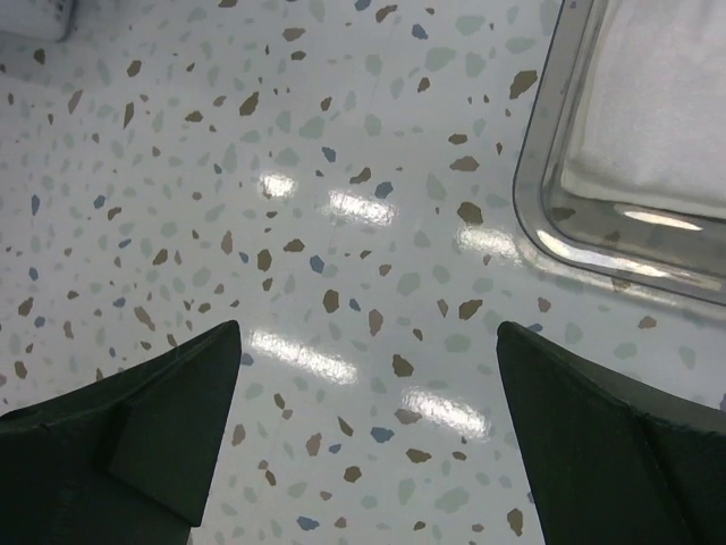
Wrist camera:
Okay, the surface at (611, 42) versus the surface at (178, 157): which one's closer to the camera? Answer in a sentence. The surface at (611, 42) is closer to the camera.
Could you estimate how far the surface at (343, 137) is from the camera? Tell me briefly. 0.366 meters from the camera.
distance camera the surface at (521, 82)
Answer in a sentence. It's roughly 0.326 meters from the lens.
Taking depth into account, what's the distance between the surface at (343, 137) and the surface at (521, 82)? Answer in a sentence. My estimate is 0.142 meters.
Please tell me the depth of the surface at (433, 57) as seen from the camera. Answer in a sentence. Its depth is about 0.345 meters.
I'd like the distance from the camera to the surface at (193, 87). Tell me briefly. About 0.411 meters from the camera.
